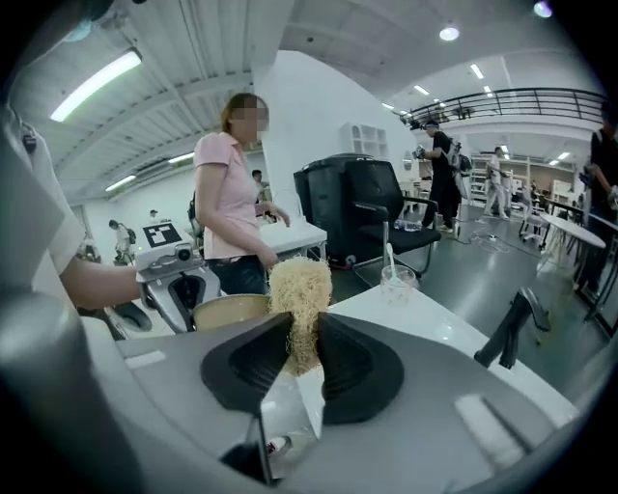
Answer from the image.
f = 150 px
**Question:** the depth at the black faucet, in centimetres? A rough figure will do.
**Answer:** no black faucet in view

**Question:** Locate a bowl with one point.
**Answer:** (229, 312)

